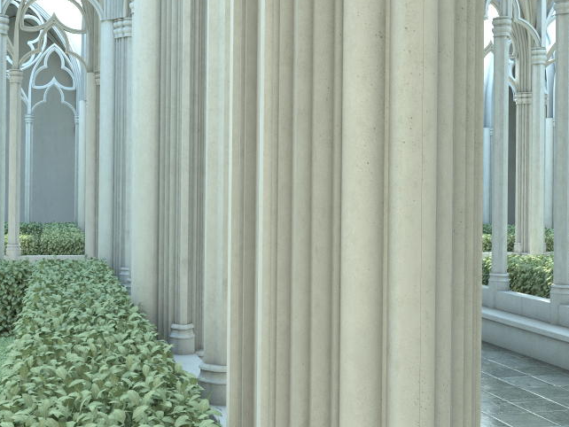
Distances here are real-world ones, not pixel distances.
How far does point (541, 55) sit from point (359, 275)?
10980 mm

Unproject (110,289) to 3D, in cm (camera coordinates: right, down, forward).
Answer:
(-149, 65, 669)

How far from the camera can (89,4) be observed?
14696 millimetres

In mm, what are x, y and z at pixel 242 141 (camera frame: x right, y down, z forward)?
(-143, -245, 2649)

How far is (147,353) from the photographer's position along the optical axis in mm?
3994

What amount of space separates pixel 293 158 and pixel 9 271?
7676 mm

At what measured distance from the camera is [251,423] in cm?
267

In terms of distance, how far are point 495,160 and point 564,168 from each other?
1.32 metres

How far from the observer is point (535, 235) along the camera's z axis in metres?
12.2

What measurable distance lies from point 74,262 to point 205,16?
15.5ft

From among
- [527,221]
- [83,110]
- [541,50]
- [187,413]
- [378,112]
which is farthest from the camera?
[83,110]

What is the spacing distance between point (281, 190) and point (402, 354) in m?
0.56

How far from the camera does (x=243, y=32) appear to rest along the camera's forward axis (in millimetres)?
2639

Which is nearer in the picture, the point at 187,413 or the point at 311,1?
the point at 311,1

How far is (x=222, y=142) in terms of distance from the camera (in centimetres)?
439

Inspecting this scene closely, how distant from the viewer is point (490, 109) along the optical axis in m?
26.0

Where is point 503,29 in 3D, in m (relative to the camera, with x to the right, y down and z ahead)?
(2.77, -2.33, 10.06)

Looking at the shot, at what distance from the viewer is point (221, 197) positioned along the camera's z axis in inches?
173

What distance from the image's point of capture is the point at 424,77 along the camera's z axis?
6.81ft

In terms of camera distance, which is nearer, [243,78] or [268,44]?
[268,44]

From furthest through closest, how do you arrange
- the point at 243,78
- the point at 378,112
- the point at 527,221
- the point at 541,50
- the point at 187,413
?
1. the point at 527,221
2. the point at 541,50
3. the point at 187,413
4. the point at 243,78
5. the point at 378,112

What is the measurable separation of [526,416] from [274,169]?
4984mm

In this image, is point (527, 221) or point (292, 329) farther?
point (527, 221)
